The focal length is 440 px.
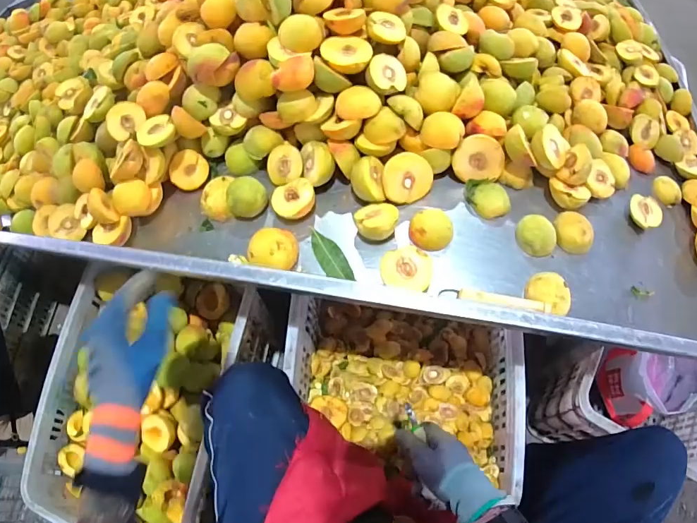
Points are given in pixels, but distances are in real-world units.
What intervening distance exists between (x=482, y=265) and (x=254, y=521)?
42.7 cm

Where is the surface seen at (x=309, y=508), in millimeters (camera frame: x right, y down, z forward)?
(-43, 281, 438)

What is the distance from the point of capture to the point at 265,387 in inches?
20.62

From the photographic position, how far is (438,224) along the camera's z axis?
0.55 meters

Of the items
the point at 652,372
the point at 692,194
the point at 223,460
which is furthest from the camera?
the point at 652,372

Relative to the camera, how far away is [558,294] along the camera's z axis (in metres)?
0.49

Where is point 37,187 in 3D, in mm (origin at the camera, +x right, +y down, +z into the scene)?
(-528, -141, 598)

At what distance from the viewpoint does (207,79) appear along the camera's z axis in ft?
1.79

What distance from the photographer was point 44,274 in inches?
37.85

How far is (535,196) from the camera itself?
589mm

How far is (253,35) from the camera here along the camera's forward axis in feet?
1.78

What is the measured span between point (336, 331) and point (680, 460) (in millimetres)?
622

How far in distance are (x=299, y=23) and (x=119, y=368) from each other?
1.584 ft

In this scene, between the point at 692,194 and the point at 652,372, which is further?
the point at 652,372

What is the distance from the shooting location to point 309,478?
1.544ft

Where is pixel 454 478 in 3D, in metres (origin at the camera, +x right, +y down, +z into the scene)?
(0.112, 0.218, 0.394)

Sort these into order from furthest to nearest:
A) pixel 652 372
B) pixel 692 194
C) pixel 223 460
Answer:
1. pixel 652 372
2. pixel 692 194
3. pixel 223 460

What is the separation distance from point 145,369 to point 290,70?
1.288ft

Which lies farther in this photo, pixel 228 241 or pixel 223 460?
pixel 228 241

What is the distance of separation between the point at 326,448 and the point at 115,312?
0.32 m

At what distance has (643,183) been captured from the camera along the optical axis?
0.62 metres

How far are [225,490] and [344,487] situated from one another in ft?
0.49

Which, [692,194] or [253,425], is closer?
[253,425]
